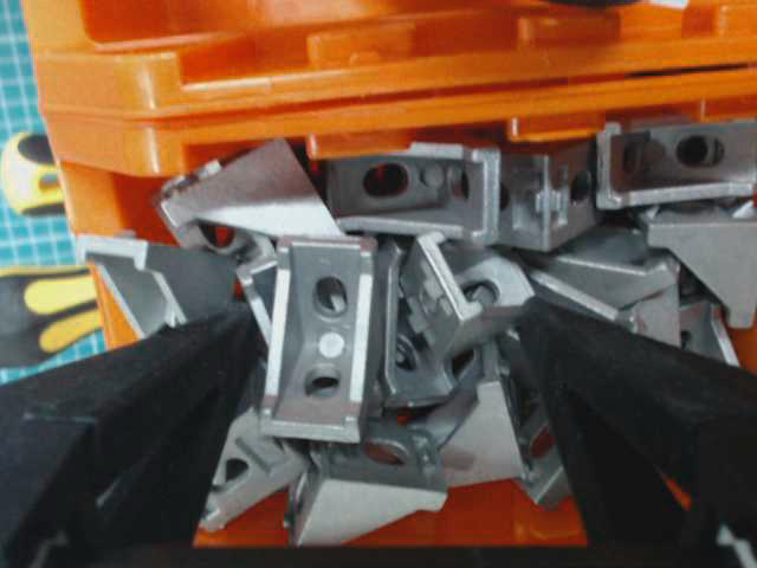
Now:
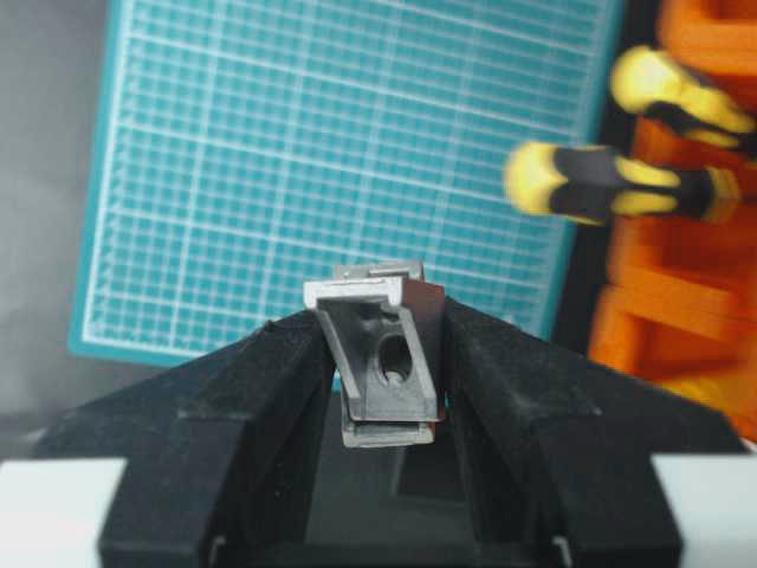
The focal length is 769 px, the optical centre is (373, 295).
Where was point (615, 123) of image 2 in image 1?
hidden
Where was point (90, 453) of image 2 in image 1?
on the gripper
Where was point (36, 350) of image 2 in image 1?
out of view
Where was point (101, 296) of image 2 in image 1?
out of view
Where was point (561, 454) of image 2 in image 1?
on the gripper
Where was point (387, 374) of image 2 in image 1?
moved
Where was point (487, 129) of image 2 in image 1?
hidden
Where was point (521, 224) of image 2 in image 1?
hidden
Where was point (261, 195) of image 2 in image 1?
out of view
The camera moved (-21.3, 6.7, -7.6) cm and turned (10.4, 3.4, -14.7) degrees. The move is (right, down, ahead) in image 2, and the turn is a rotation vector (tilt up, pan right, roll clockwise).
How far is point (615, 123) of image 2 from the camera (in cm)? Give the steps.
In image 1: hidden, so can't triangulate
Estimated depth ≈ 47.6 cm
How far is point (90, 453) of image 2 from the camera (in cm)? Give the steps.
In image 1: it moves with the camera, so can't triangulate
Estimated depth ≈ 8.0 cm
